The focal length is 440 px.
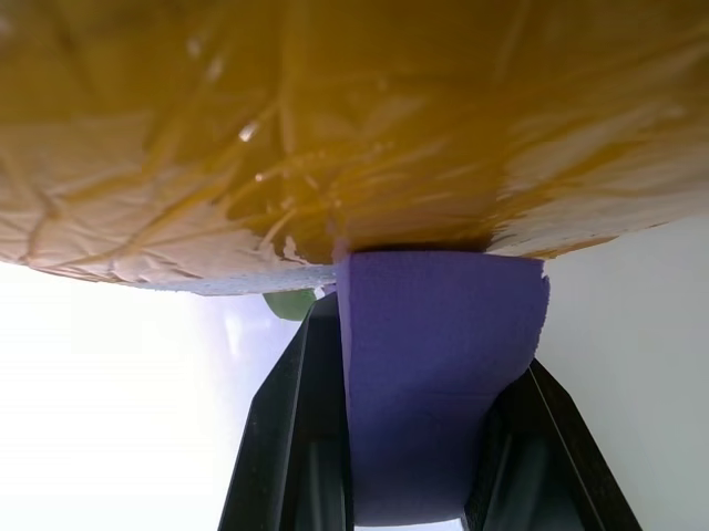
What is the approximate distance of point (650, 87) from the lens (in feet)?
0.12

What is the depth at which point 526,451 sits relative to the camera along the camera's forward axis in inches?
2.36

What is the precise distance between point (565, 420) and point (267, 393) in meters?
0.04

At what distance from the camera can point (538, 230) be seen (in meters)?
0.06

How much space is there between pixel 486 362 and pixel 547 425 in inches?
0.49

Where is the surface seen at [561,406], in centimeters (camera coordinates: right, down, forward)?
(3.1, 2.1, 6.5)

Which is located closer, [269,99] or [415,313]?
[269,99]

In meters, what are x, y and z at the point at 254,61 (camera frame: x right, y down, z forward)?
(-0.007, -0.015, 0.032)

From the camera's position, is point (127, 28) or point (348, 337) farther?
point (348, 337)

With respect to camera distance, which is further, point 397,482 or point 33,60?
point 397,482

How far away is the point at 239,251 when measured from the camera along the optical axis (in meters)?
0.07

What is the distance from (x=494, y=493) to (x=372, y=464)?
18 millimetres

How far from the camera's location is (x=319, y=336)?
0.07m

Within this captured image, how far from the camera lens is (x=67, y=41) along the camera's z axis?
29 mm

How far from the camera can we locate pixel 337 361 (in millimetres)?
67

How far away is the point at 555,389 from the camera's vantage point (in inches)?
2.63

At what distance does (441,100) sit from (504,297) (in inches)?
1.25

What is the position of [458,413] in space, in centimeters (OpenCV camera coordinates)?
(1.5, 2.1, 6.3)

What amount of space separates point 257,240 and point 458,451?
0.04 meters

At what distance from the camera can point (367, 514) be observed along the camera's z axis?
0.07 meters
